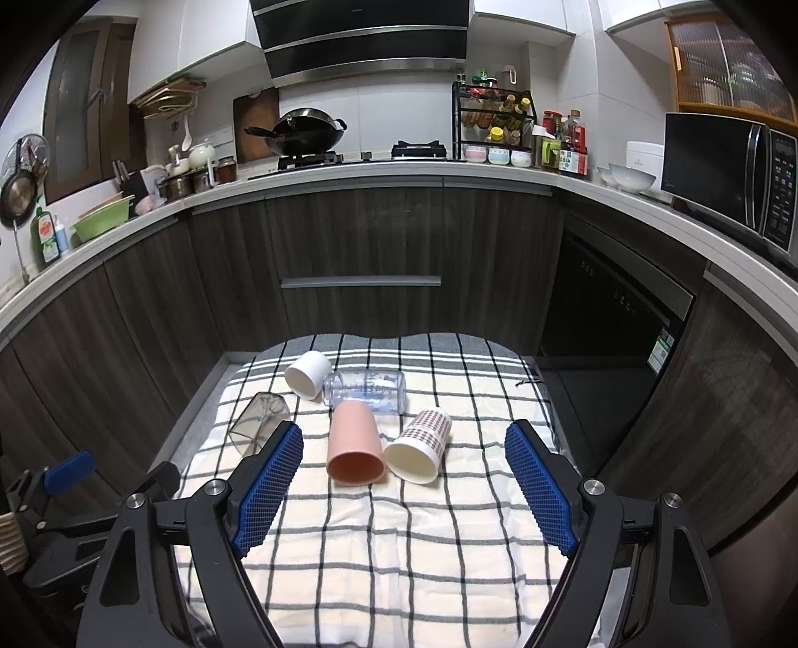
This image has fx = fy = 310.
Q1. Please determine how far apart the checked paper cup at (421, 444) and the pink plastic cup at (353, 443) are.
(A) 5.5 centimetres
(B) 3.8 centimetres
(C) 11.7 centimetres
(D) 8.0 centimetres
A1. D

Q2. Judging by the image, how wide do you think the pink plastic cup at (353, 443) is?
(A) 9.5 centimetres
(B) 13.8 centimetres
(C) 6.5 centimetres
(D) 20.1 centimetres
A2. C

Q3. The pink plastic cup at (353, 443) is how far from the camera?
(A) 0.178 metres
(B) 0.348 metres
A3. B

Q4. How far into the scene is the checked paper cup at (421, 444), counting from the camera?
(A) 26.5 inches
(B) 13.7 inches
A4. B

